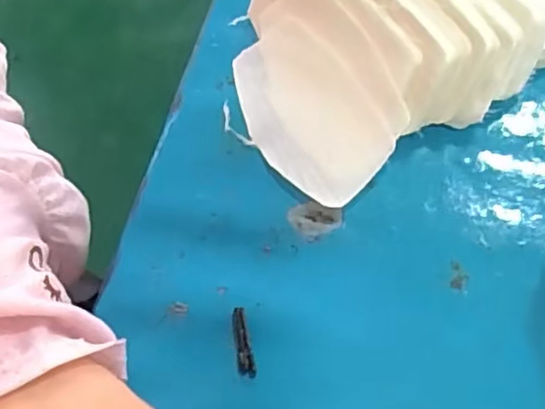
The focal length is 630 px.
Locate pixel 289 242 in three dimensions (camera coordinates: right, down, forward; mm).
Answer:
(8, 16, 278)

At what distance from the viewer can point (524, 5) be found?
0.27 metres

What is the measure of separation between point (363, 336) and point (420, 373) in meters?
0.03

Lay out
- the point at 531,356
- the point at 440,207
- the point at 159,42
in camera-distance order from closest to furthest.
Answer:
the point at 531,356 < the point at 440,207 < the point at 159,42

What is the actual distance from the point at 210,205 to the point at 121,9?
1.05m

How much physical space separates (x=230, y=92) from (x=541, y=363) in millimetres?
185

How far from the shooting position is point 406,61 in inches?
10.54

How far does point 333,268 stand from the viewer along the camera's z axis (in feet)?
0.90

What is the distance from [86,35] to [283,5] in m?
1.01

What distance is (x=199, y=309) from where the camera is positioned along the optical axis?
26.8 cm

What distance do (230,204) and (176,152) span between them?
3.9 cm

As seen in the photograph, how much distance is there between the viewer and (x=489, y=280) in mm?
265

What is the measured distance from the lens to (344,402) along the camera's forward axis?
0.25 metres

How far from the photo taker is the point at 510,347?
0.25 metres

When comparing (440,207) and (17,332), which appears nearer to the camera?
(17,332)

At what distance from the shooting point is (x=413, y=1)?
10.52 inches

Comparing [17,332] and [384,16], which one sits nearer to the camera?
[17,332]

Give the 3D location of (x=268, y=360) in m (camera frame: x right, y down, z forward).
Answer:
(-0.001, 0.063, 0.260)

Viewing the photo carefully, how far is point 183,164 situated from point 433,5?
5.24 inches

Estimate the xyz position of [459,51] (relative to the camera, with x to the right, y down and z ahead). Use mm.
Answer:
(79, -64, 260)

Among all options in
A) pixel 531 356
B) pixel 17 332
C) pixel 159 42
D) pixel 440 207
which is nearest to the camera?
pixel 17 332

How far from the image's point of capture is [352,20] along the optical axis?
0.28 meters
